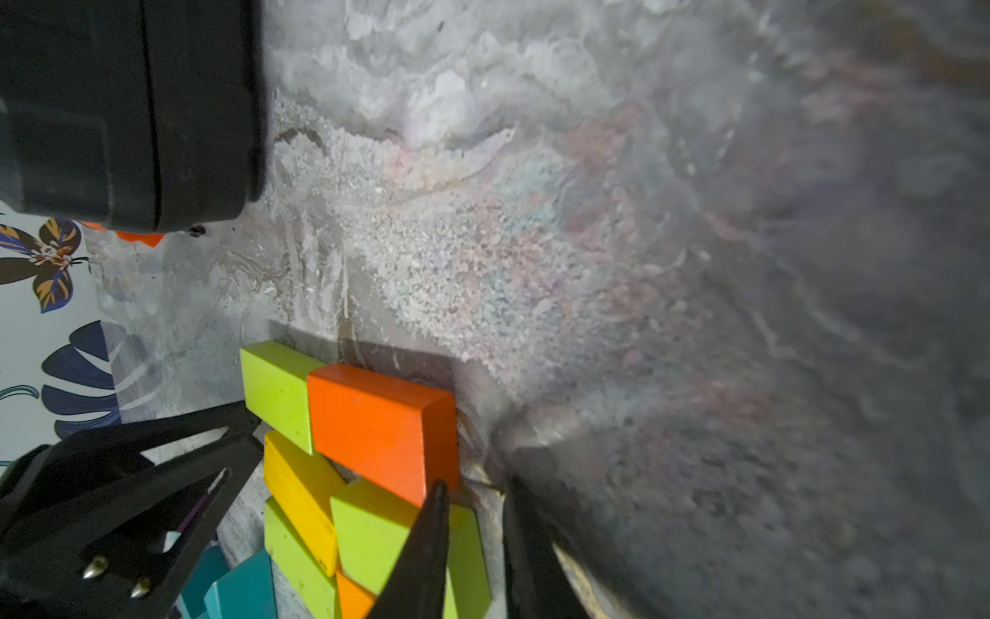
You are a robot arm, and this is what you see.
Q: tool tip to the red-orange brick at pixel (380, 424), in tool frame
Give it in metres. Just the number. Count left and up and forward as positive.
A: (0.030, 0.013, 0.013)
